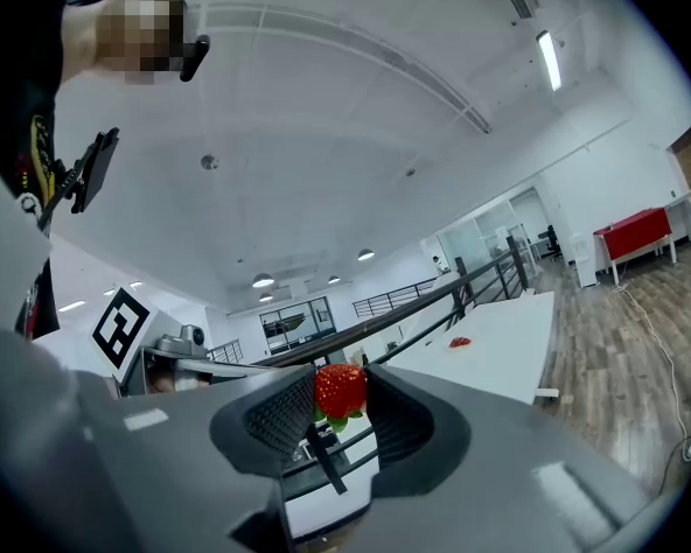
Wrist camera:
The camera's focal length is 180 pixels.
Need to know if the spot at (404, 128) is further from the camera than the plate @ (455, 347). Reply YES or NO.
YES.
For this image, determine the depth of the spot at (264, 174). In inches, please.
The depth is 105.2 inches.
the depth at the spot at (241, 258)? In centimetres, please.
Estimated at 488.6 centimetres.
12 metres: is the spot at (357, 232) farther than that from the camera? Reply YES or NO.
NO.
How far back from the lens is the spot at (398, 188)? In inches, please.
That's 167.2 inches.
